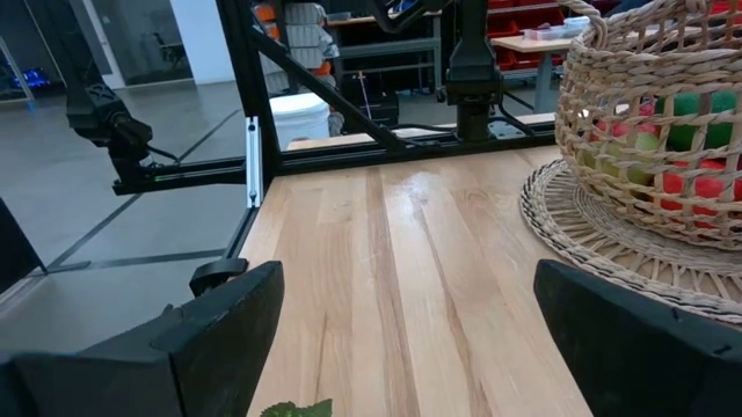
- Gripper needs to go left or right to reach the basket seen at 647,125?
- right
- In order to align with the big bumpy green lime seen at 686,99, should the arm translate left or right?
- right
